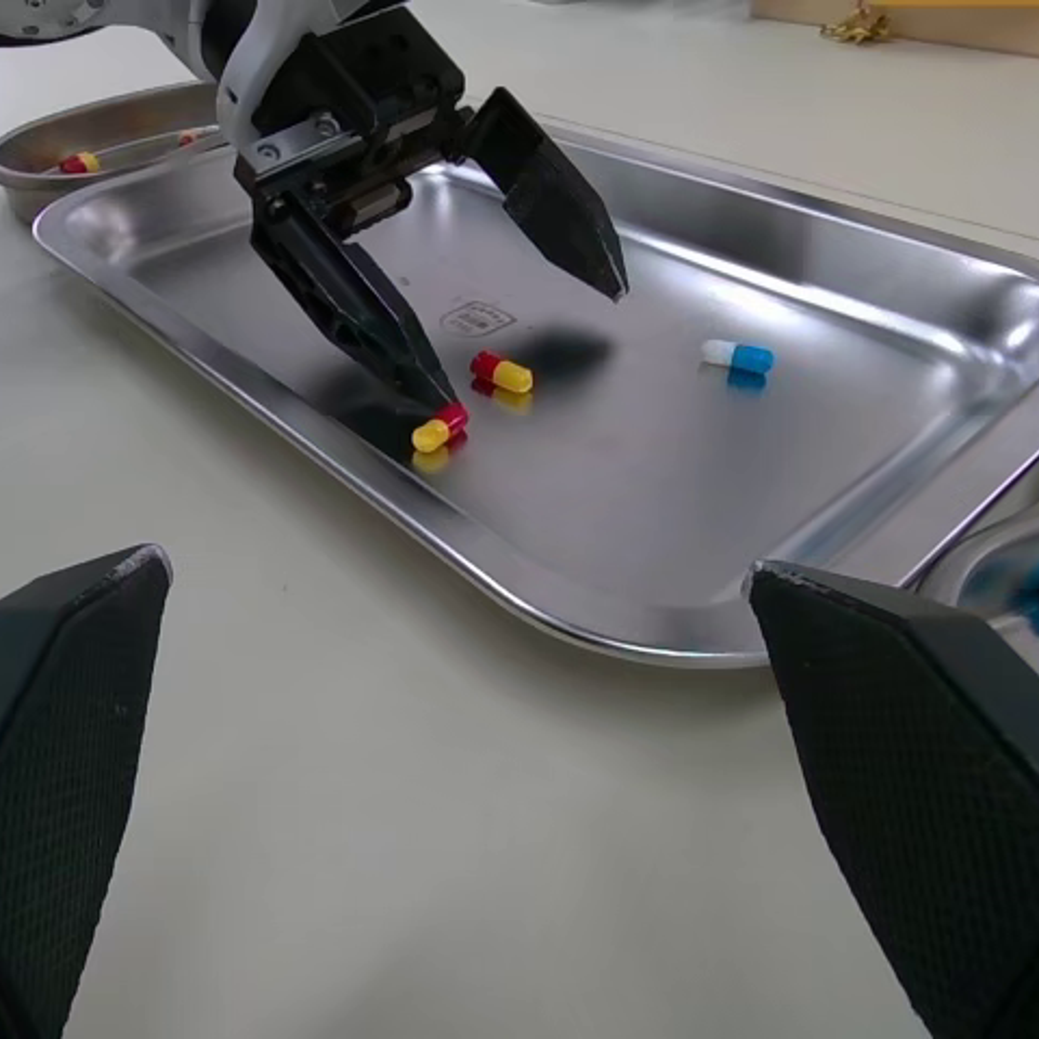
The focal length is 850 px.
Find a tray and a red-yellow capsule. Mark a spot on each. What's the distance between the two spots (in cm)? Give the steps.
Tray: pixel (609, 503), depth ≈ 20.5 cm
Red-yellow capsule: pixel (494, 369), depth ≈ 24.5 cm
Gap across the image ≈ 4.6 cm
Depth gap = 24.5 - 20.5 = 4.0 cm
Distance = √(gap across the image² + depth gap²) = √(4.6² + 4.0²) = 6.1 cm
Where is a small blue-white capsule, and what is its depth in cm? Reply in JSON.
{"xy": [730, 356], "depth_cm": 24.7}
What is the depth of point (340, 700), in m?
0.164
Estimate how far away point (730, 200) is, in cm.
29.4
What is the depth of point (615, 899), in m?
0.131
